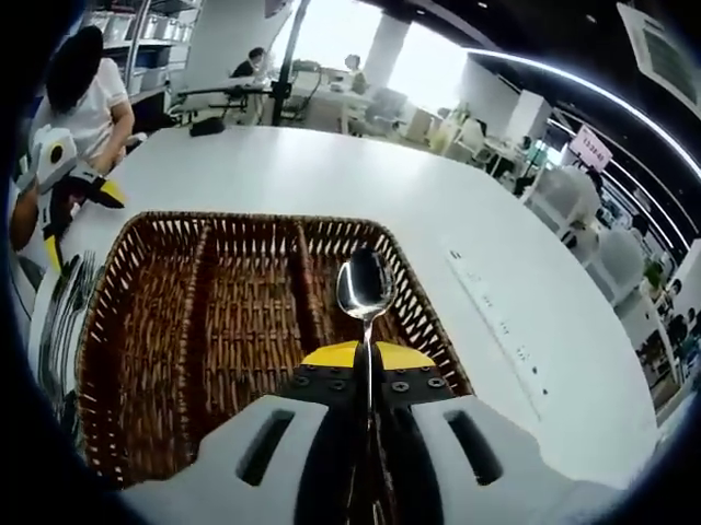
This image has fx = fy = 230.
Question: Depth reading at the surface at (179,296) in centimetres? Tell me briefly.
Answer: Depth: 14.5 cm.

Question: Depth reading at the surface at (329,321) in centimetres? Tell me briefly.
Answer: Depth: 17.9 cm.

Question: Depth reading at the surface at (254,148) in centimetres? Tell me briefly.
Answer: Depth: 40.8 cm.

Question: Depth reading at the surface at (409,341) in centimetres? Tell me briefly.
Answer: Depth: 17.5 cm.

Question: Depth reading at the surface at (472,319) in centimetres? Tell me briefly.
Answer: Depth: 23.6 cm.

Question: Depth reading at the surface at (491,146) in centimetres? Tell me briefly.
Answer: Depth: 255.4 cm.

